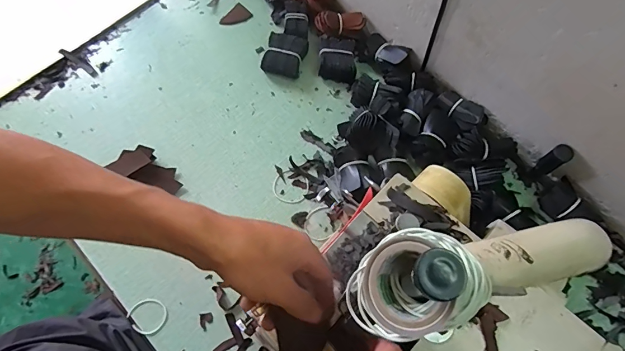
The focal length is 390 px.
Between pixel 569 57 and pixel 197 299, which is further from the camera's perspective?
pixel 197 299

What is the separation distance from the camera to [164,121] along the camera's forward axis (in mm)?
603

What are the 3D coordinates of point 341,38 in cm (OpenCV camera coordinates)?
(4.7, -22.3, 63.1)

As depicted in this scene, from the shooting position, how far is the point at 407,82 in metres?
0.588

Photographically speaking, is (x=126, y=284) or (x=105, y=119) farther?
(x=105, y=119)

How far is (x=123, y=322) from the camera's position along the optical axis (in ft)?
1.655

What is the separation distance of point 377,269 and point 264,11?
0.593 metres

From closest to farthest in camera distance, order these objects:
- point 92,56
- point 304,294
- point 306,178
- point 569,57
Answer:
point 304,294, point 569,57, point 306,178, point 92,56

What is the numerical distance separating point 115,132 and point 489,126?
0.569 metres

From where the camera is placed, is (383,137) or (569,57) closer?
(569,57)

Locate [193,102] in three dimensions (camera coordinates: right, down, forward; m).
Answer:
(-0.185, -0.115, 0.612)

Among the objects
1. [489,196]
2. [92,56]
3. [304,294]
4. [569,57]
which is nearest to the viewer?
[304,294]

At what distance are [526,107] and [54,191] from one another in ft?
1.739

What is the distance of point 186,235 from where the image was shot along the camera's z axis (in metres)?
0.278

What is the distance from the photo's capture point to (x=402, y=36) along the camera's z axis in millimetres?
602

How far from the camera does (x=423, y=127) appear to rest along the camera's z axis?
0.563 meters

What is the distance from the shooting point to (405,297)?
20.8 cm

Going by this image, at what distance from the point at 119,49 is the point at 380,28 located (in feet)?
1.403

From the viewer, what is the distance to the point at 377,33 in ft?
2.102

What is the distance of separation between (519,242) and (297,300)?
174 millimetres

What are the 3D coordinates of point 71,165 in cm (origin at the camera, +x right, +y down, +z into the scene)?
(-16.6, -0.7, 27.3)

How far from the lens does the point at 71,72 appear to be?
0.626 m

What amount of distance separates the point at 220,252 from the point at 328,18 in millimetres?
463
